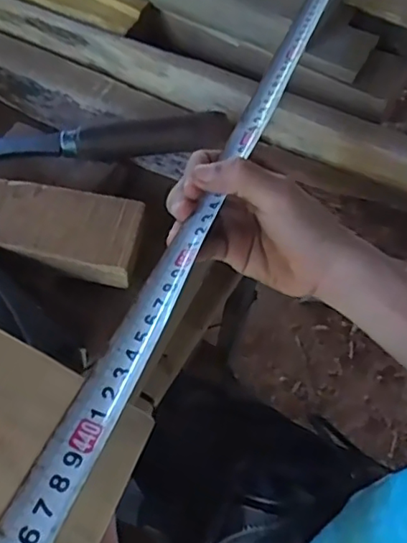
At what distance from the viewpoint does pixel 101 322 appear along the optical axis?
1.286 feet

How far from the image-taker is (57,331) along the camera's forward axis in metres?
0.356

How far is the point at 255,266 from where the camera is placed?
340 mm

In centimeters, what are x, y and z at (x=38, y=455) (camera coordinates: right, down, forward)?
(-6.3, 7.0, 21.8)

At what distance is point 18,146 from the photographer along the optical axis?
1.431ft

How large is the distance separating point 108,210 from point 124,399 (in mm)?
190

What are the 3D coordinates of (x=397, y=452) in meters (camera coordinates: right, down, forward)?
(0.368, 0.344, 1.116)

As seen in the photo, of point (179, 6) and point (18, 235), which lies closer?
point (18, 235)

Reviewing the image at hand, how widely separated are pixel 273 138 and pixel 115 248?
6.66 inches

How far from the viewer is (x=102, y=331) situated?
0.391m

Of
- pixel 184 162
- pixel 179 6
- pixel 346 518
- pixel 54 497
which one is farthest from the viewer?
pixel 179 6

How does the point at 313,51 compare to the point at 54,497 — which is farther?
the point at 313,51

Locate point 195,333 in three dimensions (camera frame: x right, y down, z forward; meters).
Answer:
(-0.007, 0.055, 0.507)

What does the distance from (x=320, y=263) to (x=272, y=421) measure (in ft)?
0.890

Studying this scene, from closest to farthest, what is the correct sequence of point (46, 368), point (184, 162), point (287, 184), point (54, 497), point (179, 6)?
point (54, 497) < point (46, 368) < point (287, 184) < point (184, 162) < point (179, 6)

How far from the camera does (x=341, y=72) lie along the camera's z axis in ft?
1.548

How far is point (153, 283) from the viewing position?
276mm

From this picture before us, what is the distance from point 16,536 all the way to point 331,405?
1.020m

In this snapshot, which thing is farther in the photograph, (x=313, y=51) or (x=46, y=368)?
(x=313, y=51)

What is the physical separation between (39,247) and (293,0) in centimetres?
29.4

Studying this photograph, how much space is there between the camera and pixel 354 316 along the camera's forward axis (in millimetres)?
348

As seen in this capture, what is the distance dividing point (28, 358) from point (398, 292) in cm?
21.5

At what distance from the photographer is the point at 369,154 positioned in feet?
1.435
